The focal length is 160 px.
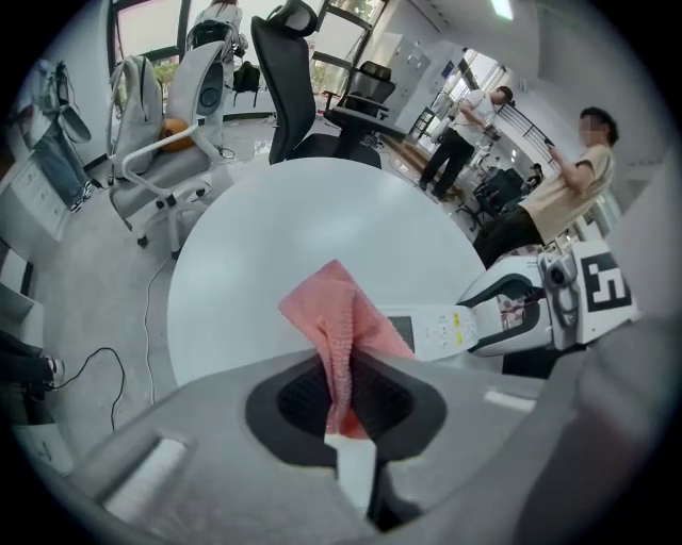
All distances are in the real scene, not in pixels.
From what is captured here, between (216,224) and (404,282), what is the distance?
0.710ft

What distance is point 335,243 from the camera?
0.579 feet

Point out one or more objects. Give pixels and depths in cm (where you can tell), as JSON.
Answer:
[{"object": "remote", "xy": [435, 328], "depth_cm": 13.7}, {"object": "cloth", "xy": [342, 318]}]

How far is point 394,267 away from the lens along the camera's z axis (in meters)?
0.193

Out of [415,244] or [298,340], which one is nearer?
[298,340]

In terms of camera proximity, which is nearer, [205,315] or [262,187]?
[205,315]

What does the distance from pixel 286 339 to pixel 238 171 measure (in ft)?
4.901

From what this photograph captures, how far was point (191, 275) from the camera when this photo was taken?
10.8cm

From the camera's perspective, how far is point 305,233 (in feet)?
0.551

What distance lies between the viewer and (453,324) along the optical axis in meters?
0.144

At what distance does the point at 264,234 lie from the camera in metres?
0.150

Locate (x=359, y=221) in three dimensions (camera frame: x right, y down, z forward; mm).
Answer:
(25, -62, 207)

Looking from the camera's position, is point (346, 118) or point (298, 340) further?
point (346, 118)

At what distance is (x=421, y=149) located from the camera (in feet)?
8.463

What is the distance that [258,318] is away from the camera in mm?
117

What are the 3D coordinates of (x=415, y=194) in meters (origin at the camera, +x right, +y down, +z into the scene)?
(0.157, -0.157, 0.306)

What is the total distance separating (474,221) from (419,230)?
2.742 m

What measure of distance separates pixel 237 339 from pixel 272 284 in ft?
0.172
